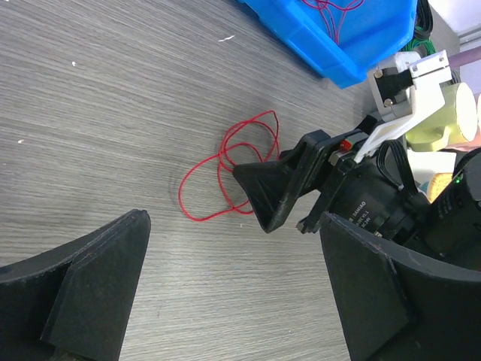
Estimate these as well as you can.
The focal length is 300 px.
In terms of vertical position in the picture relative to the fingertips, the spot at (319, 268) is further down.
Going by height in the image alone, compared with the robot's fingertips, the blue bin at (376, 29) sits higher.
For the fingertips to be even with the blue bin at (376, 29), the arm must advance 30 cm.
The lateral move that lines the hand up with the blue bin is 18 cm to the right.
